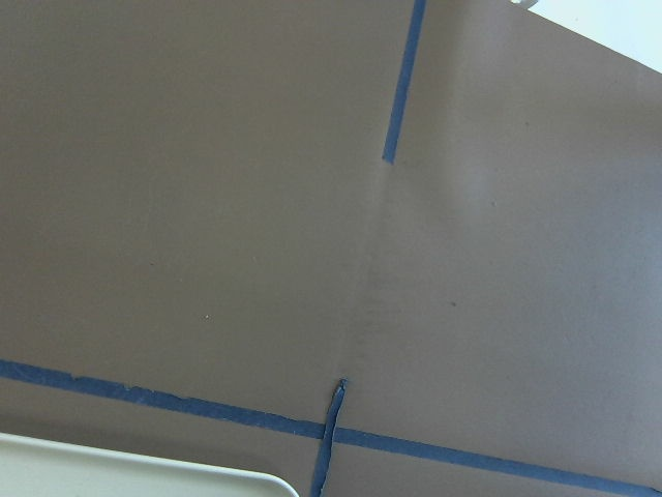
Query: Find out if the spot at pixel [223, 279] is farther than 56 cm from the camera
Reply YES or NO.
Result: NO
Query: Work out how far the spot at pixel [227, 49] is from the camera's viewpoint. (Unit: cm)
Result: I'd estimate 35.7 cm.
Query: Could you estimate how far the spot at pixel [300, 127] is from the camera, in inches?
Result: About 14.3 in from the camera.
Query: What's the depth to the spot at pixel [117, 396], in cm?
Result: It's roughly 29.6 cm from the lens.
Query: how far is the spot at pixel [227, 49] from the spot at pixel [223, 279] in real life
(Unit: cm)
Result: roughly 17.1 cm
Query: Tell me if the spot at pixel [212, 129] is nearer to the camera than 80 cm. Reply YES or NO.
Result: YES
